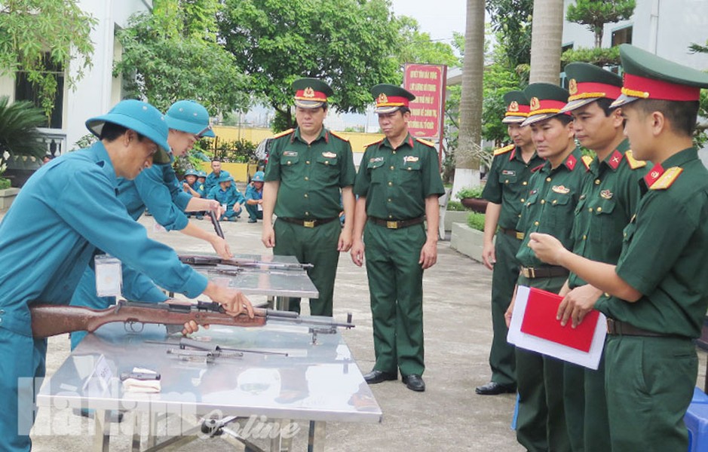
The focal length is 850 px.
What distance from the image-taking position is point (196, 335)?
12.0 ft

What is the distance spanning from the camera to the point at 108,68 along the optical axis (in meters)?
19.7

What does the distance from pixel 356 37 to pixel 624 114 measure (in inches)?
1265

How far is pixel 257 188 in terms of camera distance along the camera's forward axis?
1961cm

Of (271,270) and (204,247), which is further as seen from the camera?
(204,247)

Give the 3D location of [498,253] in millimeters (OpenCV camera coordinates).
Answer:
(1069, 204, 6324)

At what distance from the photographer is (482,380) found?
674 centimetres

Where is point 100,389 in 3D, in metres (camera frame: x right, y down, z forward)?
(-0.80, 0.52, 2.70)

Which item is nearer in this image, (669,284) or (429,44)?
(669,284)

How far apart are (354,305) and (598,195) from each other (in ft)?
20.3

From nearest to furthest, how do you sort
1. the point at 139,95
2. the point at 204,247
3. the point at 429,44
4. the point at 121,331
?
the point at 121,331
the point at 204,247
the point at 139,95
the point at 429,44

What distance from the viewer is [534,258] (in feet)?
15.3

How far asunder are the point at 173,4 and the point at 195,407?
69.9ft

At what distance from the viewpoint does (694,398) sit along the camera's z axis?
12.7 ft

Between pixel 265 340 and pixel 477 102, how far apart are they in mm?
13789

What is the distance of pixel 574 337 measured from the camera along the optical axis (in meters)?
3.65

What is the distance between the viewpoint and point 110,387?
274 centimetres

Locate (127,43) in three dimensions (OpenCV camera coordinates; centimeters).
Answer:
(-544, -440, 2050)

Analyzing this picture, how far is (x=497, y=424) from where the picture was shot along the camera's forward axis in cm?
561

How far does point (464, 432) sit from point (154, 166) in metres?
2.53

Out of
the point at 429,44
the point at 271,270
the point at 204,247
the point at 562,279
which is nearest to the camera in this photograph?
the point at 562,279

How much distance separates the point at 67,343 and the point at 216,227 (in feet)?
6.71
